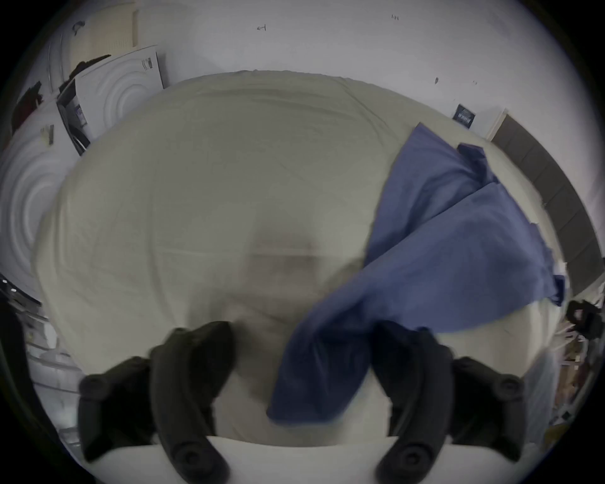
farthest of the point at (279, 179) and the point at (225, 291)	point at (279, 179)
farthest of the point at (288, 125) and the point at (360, 184)	point at (288, 125)
farthest of the point at (253, 232) and the point at (439, 135)	point at (439, 135)
the point at (305, 239) z distance from camera (m)	0.138
measured distance the point at (225, 291) to the point at (288, 125) (m)	0.230
